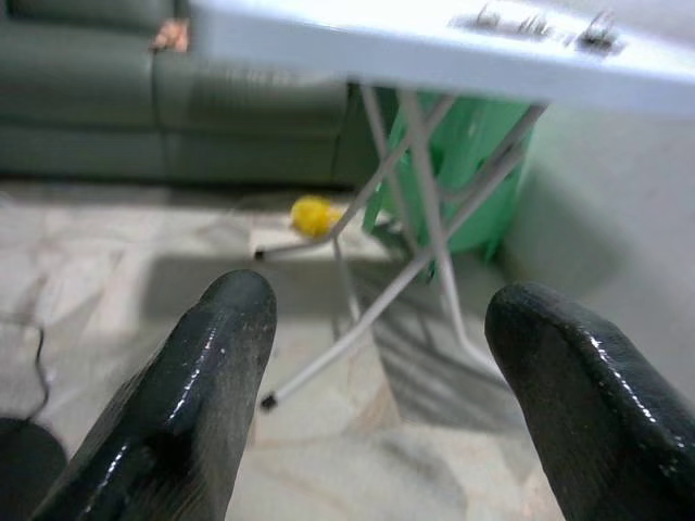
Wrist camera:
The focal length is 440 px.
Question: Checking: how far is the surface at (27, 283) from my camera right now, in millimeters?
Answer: ~1065 millimetres.

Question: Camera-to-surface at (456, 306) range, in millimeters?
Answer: ~896 millimetres.

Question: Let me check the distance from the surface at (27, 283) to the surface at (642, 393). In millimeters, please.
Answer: ~1305 millimetres.

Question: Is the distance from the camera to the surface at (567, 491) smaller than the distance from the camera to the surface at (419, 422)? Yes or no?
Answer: Yes.

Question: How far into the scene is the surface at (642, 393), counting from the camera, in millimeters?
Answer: ~60 millimetres.

